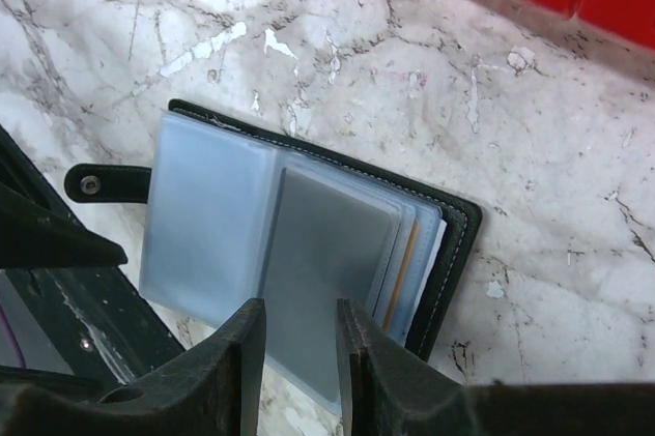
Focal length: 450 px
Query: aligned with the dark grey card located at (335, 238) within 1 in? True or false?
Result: True
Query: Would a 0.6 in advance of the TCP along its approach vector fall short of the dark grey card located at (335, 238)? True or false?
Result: True
